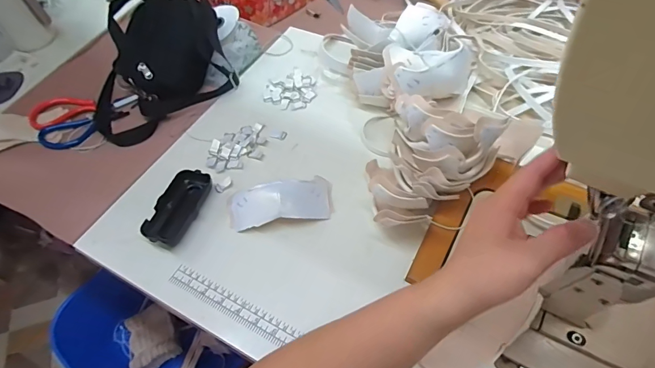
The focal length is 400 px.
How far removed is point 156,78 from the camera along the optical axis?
26.96 inches

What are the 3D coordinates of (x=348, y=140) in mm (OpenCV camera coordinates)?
(32, -66, 612)

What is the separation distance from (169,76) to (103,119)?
141 millimetres

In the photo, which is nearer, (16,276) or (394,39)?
(394,39)

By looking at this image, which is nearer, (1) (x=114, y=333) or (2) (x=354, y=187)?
(2) (x=354, y=187)

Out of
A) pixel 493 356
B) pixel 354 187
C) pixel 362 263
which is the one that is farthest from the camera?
pixel 354 187

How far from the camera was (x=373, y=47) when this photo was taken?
1.944 ft

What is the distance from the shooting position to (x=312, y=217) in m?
0.524

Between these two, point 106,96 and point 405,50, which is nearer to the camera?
point 405,50

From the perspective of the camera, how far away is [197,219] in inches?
21.39

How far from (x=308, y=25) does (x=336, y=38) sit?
21.9 centimetres

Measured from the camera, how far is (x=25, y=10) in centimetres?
73.4

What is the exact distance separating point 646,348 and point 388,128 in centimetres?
40.2

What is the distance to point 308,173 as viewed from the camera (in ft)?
1.893

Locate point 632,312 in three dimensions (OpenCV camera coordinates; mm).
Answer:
(312, 131, 409)

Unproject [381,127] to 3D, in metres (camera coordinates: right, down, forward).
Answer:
(0.083, -0.087, 0.623)

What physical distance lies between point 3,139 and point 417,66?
66.0 cm

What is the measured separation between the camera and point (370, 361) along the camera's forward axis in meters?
0.307

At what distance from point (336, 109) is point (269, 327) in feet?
1.149

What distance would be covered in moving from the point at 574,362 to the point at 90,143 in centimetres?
76.1

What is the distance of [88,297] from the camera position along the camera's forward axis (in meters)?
1.117

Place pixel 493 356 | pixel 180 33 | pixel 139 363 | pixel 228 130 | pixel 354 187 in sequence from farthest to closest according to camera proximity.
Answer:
1. pixel 139 363
2. pixel 180 33
3. pixel 228 130
4. pixel 354 187
5. pixel 493 356

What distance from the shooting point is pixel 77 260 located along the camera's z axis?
4.677 feet
